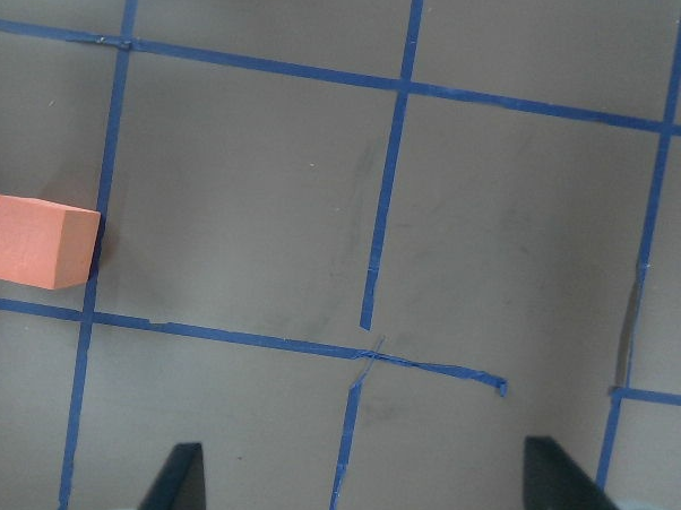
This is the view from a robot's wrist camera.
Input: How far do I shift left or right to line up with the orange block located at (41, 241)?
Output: left by 9.0 inches
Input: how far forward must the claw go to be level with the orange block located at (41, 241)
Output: 9.8 inches
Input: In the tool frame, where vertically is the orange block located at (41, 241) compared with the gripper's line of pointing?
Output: up by 1.8 inches
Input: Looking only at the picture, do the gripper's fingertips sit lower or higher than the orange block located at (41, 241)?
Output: lower
